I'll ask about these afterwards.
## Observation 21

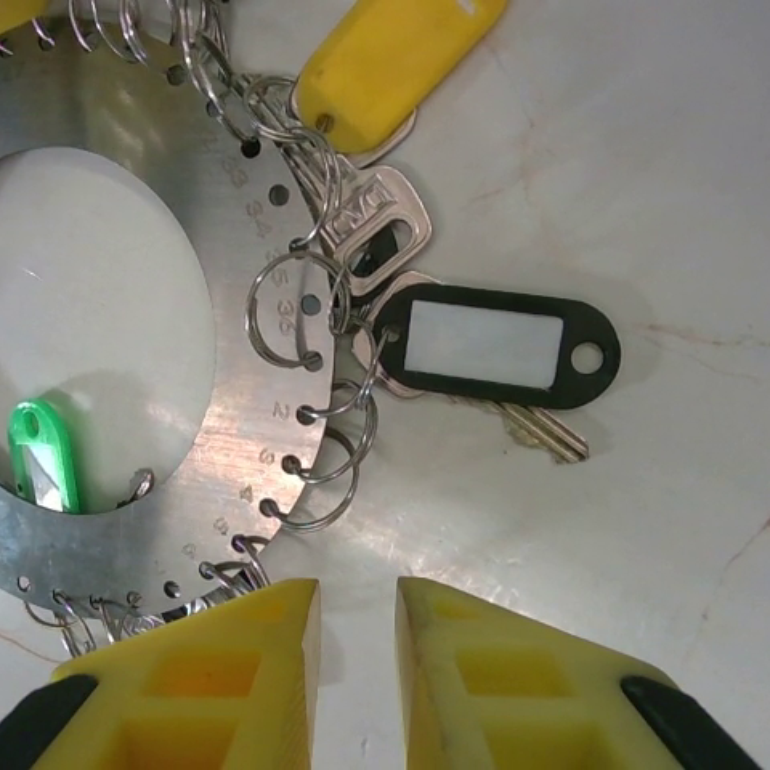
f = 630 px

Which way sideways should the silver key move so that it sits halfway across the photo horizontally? left
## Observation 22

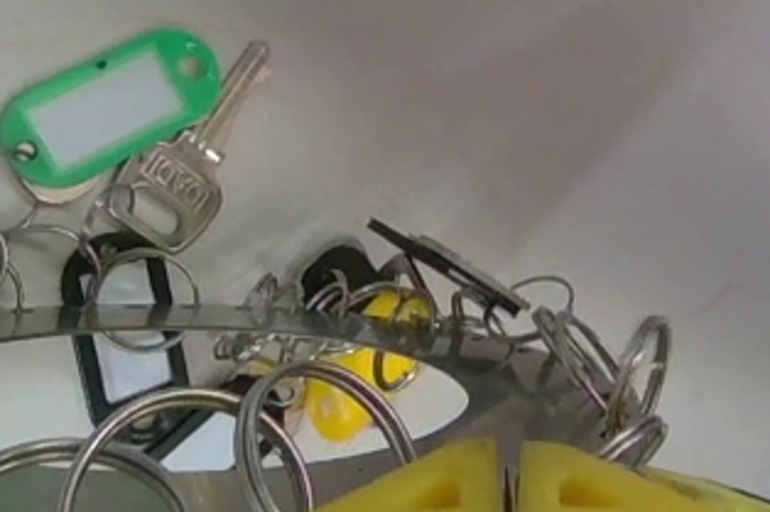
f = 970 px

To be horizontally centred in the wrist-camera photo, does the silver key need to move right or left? right
